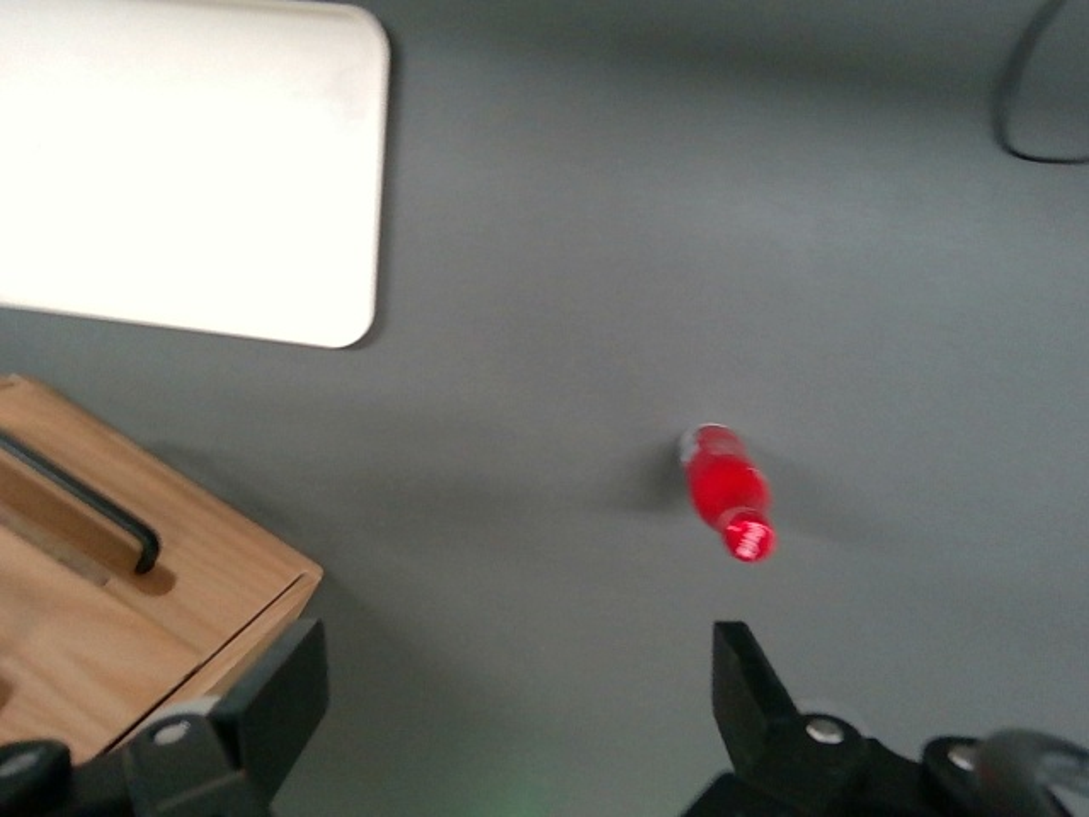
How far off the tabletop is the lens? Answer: Approx. 55.5 centimetres.
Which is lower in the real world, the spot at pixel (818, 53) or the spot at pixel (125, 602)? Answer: The spot at pixel (818, 53).
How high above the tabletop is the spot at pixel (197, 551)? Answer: Approx. 7.5 centimetres.
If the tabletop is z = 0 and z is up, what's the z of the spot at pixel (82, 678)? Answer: Approx. 23.5 centimetres.
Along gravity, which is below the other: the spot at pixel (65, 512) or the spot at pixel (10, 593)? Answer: The spot at pixel (65, 512).
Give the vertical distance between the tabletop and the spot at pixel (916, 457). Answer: Approx. 0.0 centimetres.
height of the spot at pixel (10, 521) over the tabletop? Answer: Approx. 16.0 centimetres.
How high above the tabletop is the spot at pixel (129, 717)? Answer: Approx. 24.0 centimetres.
